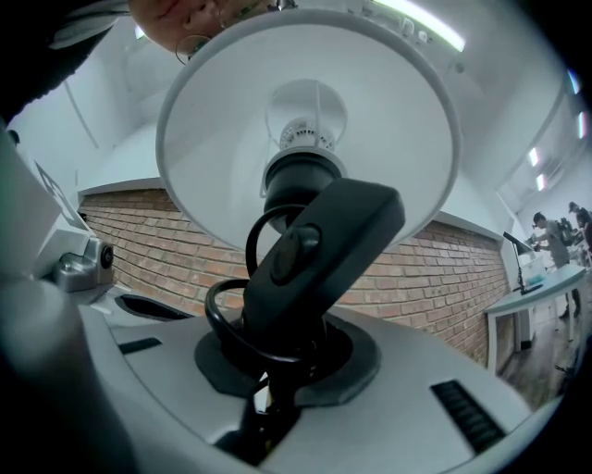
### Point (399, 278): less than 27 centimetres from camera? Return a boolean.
false

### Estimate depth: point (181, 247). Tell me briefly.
Roughly 55.3 centimetres.

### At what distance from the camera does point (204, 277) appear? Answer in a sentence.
The camera is 50.1 centimetres from point (204, 277).

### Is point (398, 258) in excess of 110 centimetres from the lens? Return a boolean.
false

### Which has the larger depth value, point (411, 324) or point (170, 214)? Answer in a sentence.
Point (170, 214) is further away.

